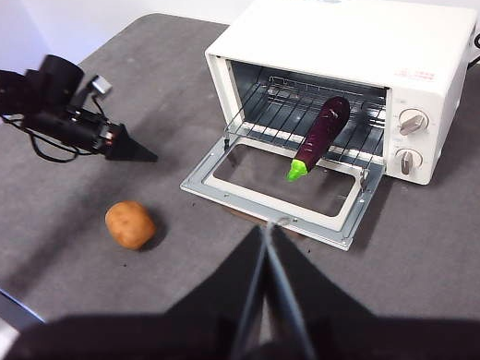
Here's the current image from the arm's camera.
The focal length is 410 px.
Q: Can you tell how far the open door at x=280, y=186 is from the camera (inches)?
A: 27.6 inches or so.
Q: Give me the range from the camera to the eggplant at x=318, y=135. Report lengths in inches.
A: Depth: 24.2 inches.
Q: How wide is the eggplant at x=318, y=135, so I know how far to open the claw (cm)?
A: Something like 3.7 centimeters.
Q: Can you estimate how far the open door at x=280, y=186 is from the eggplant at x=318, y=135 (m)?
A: The distance is about 0.132 meters.
